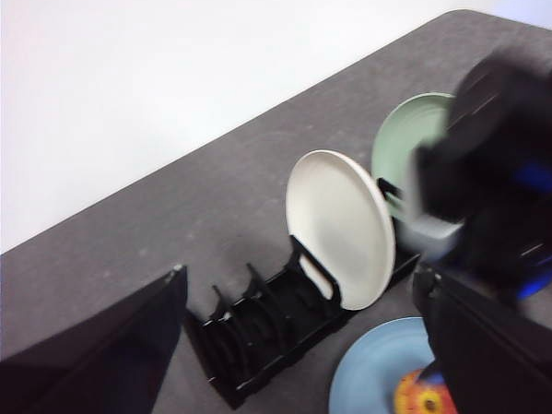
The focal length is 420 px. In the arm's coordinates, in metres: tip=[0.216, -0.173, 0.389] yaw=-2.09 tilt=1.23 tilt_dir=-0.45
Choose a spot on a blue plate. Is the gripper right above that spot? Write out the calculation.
Blue plate: at (393, 348)
Spot straight below the gripper: below the image
Gap right in the image ~ 0.036 m
Gap up in the image ~ 0.171 m
Image right, in the arm's axes = (cos(yaw), sin(yaw)) = (cos(-2.09), sin(-2.09)) = (-0.496, -0.868)
Image up, in the arm's axes = (-sin(yaw), cos(yaw)) = (0.868, -0.496)
Move = gap right * image right + gap up * image up = 0.036 * (-0.496, -0.868) + 0.171 * (0.868, -0.496) = (0.131, -0.116) m
Goal = tip + move = (0.216, -0.173) + (0.131, -0.116) = (0.347, -0.289) m
Length of the move = sqrt(0.131**2 + (-0.116)**2) = 0.175 m
Lined up (within 0.02 m)? 0.175 >= 0.02, so no
